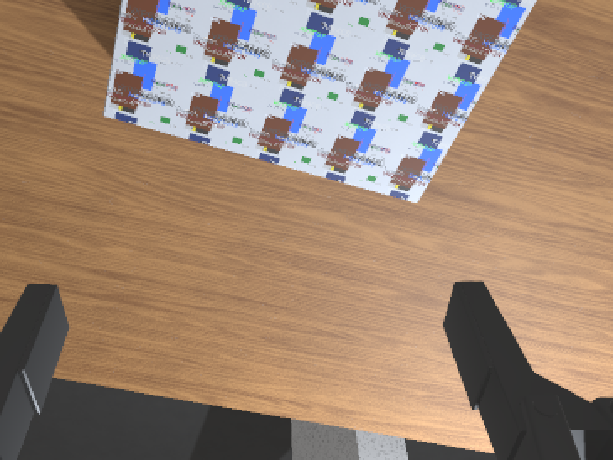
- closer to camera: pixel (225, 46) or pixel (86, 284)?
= pixel (225, 46)
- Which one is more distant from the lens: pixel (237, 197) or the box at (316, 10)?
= pixel (237, 197)
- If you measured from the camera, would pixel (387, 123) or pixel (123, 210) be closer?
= pixel (387, 123)
